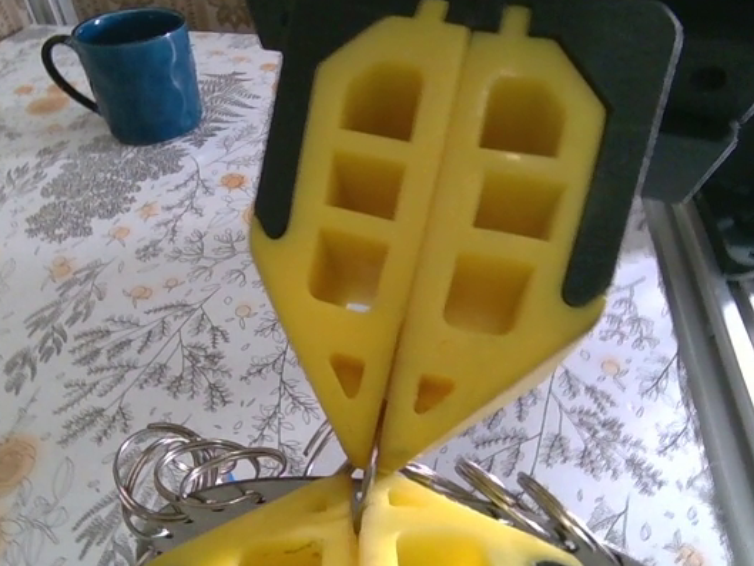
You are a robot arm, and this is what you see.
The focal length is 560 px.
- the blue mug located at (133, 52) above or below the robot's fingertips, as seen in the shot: Above
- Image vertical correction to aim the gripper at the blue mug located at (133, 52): Up
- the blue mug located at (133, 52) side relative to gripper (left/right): Left
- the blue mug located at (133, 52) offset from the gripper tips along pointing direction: 0.377 m
